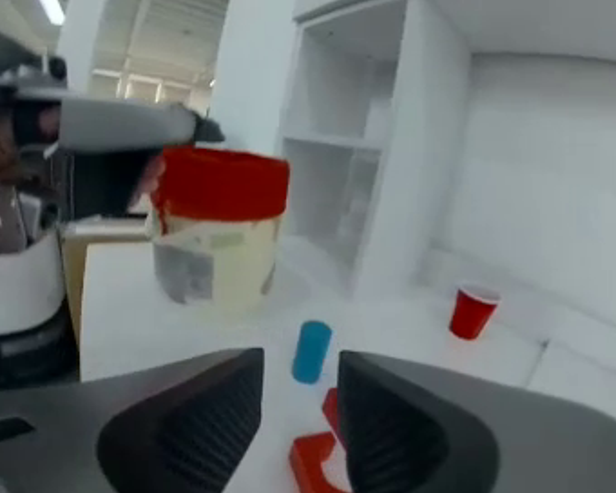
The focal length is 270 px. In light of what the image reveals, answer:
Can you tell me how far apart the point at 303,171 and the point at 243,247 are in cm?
32.9

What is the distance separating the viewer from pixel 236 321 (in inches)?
13.21

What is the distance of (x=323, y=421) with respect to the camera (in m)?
0.228

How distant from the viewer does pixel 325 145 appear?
591mm

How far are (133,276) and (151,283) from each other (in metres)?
0.035

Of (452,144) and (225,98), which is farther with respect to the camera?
(225,98)

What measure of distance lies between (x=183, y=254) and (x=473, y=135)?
530 millimetres

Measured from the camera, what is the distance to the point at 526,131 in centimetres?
37.2

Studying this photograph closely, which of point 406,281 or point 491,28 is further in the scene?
point 406,281

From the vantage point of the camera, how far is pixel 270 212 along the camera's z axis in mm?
316

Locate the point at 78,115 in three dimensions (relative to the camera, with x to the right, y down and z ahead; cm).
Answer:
(-11.0, -6.0, 9.8)

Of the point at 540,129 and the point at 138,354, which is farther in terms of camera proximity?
the point at 540,129

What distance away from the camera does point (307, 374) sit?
0.262 metres

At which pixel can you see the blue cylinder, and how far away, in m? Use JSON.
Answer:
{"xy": [312, 347], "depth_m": 0.253}

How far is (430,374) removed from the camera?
0.086 meters

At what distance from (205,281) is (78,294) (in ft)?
1.961

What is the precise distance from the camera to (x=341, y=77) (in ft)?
1.786

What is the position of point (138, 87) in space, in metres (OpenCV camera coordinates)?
(-2.674, -2.413, 3.428)
